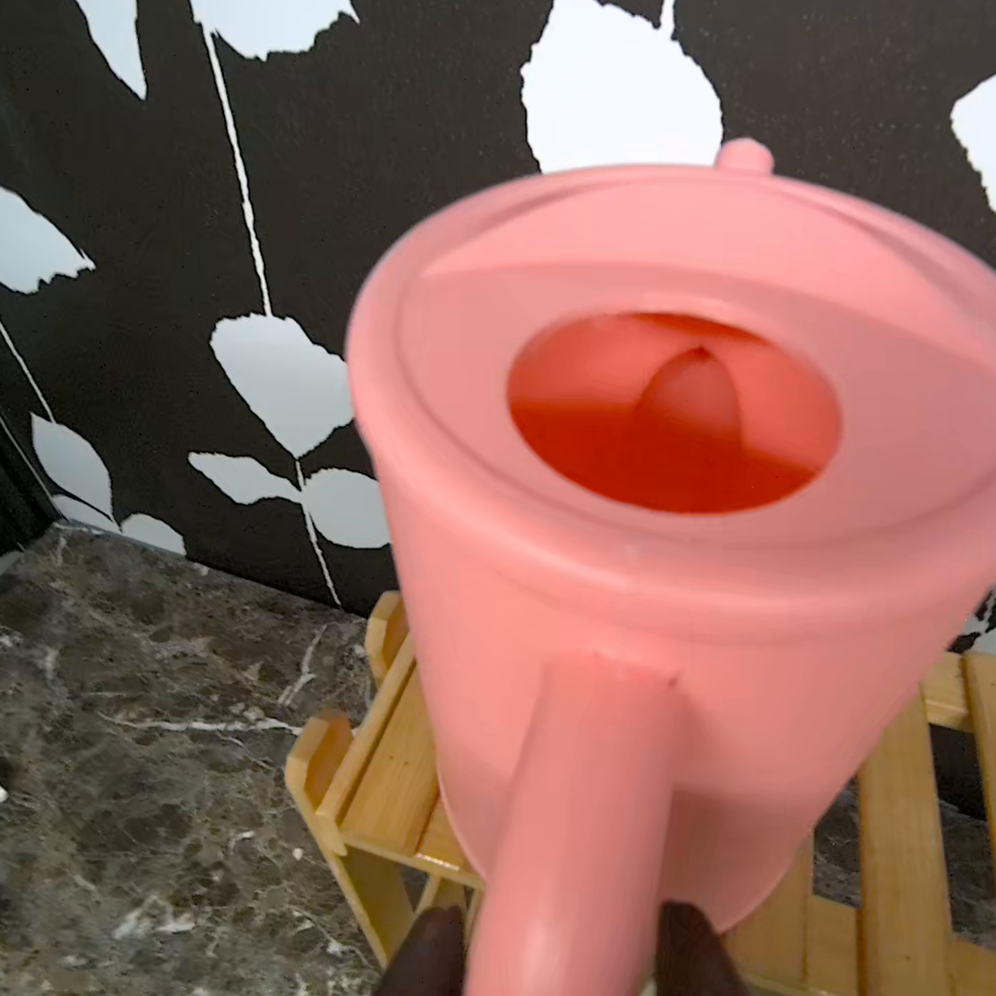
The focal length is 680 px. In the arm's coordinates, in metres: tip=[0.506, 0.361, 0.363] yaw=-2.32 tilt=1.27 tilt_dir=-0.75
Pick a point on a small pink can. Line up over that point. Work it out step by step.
Small pink can: at (684, 548)
Spot straight below the gripper: (555, 930)
Error right in the image ≈ 0.012 m
Error up in the image ≈ 0.014 m
Image right, in the arm's axes = (cos(yaw), sin(yaw)) = (cos(-2.32), sin(-2.32)) = (-0.681, -0.732)
Image up, in the arm's axes = (-sin(yaw), cos(yaw)) = (0.732, -0.681)
Move = error right * image right + error up * image up = 0.012 * (-0.681, -0.732) + 0.014 * (0.732, -0.681) = (0.002, -0.018) m
New position = tip + move = (0.506, 0.361) + (0.002, -0.018) = (0.508, 0.343) m
Length of the move = sqrt(0.002^2 + (-0.018)^2) = 0.018 m
Already lined up (within 0.02 m)? 0.018 < 0.02, so yes
